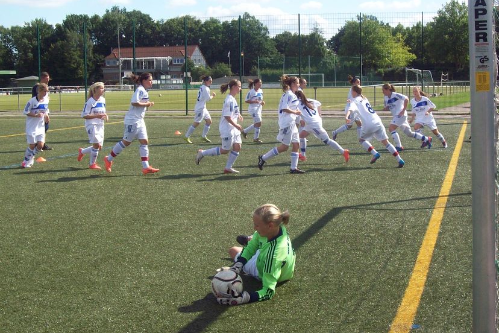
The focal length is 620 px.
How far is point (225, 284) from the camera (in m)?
4.71
